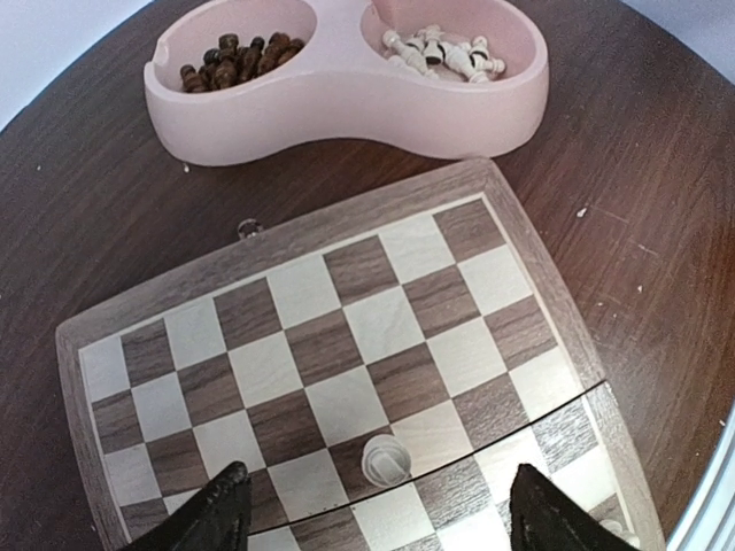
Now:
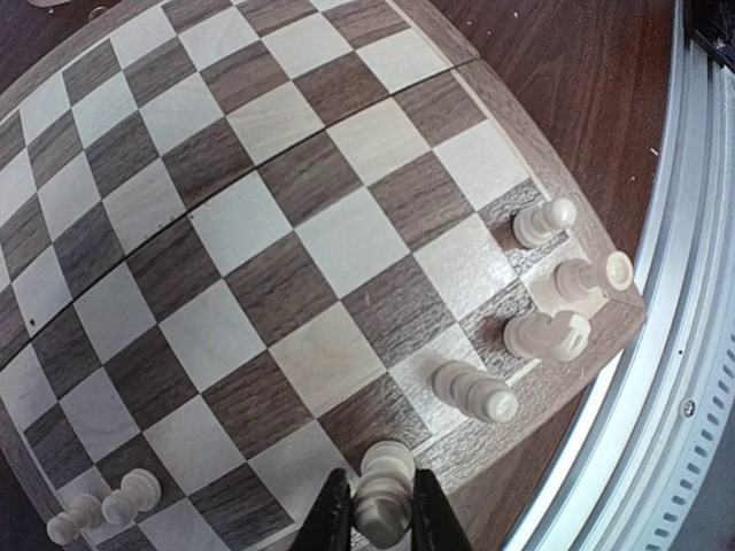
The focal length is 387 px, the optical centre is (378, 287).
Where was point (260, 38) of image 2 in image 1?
[425, 340]
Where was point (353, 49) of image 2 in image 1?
[506, 371]
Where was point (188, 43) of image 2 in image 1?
[354, 323]
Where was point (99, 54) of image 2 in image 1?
[255, 295]
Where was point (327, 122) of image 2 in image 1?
[476, 447]
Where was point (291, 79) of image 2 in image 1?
[450, 398]
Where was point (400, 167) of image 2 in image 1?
hidden
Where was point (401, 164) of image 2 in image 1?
hidden
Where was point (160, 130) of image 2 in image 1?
[326, 419]
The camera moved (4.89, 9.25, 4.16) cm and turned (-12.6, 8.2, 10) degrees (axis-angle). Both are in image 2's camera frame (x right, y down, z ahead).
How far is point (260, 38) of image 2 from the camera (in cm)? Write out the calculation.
Same point in image 1: (425, 340)
Lens distortion: too large to triangulate
Depth ≈ 14.1 cm
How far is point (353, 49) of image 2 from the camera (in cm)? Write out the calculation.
Same point in image 1: (506, 371)
Lens distortion: too large to triangulate
Depth ≈ 14.4 cm
